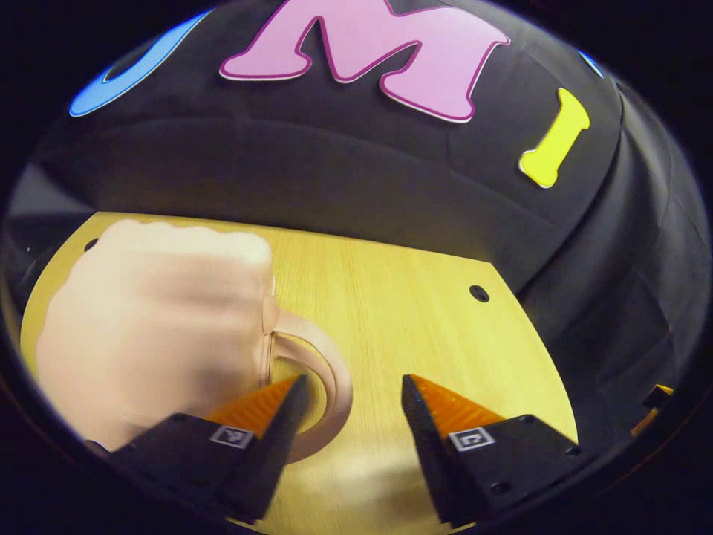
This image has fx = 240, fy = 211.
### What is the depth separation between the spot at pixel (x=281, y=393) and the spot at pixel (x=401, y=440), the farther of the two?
4.7 inches

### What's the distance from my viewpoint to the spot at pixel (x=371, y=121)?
10.3 inches

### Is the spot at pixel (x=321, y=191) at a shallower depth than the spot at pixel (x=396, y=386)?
No

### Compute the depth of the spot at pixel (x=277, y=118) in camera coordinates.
9.5 inches

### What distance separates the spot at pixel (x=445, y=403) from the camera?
3.5 inches

